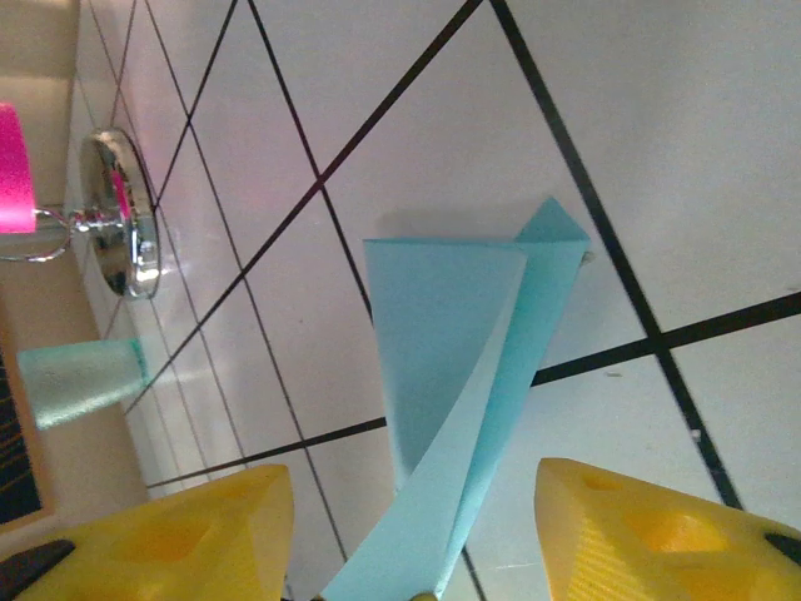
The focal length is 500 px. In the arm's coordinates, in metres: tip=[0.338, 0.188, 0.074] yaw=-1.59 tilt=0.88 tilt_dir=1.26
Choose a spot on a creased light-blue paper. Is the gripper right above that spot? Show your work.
Creased light-blue paper: pixel (466, 312)
Going straight down, the gripper lands at: (585, 396)
Error right in the picture: about -0.036 m
Error up in the picture: about 0.018 m
Picture right, in the arm's axes = (cos(yaw), sin(yaw)) = (cos(-1.59), sin(-1.59)) = (-0.019, -1.000)
Picture up, in the arm's axes = (-sin(yaw), cos(yaw)) = (1.000, -0.019)
Move = error right * picture right + error up * picture up = -0.036 * (-0.019, -1.000) + 0.018 * (1.000, -0.019) = (0.019, 0.036) m
New position = tip + move = (0.338, 0.188) + (0.019, 0.036) = (0.357, 0.224) m
Length of the move = sqrt(0.019^2 + 0.036^2) = 0.041 m
Lined up (within 0.02 m)? 0.041 >= 0.02, so no
